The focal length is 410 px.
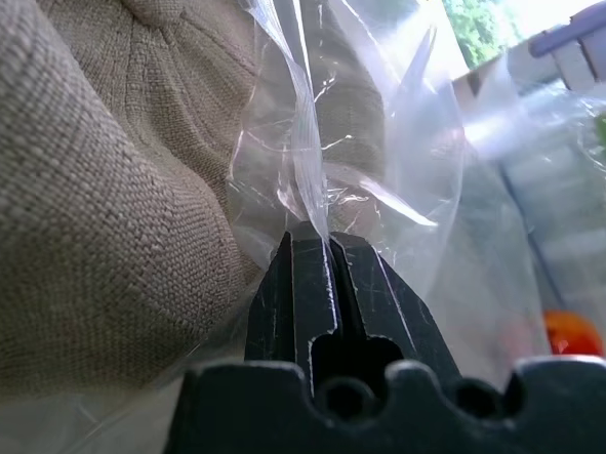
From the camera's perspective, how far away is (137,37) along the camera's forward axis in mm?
101

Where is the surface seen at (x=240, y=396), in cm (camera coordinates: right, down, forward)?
(-0.8, 2.3, 5.4)

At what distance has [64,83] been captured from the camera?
0.059 meters

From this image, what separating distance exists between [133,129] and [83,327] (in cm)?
4.9

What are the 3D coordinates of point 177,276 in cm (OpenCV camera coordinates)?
(-2.4, 1.0, 7.9)

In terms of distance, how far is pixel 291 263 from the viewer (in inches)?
3.01

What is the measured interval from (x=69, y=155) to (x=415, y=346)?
0.060 m

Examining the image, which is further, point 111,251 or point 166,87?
point 166,87

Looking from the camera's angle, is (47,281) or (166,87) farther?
(166,87)

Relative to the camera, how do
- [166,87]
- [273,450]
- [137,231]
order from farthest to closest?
[166,87] → [137,231] → [273,450]

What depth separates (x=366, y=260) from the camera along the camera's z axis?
0.256ft

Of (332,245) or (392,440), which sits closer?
(392,440)

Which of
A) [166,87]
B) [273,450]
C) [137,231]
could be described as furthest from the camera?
[166,87]

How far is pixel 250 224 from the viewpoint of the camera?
116 millimetres

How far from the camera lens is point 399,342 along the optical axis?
62 millimetres

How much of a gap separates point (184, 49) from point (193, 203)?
54 millimetres

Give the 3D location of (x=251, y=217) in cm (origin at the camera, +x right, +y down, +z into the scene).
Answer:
(-1.5, -0.3, 11.5)

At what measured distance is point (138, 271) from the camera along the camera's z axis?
6.8cm

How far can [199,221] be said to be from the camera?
8.5 cm

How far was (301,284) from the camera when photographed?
70 mm

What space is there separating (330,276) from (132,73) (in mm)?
70
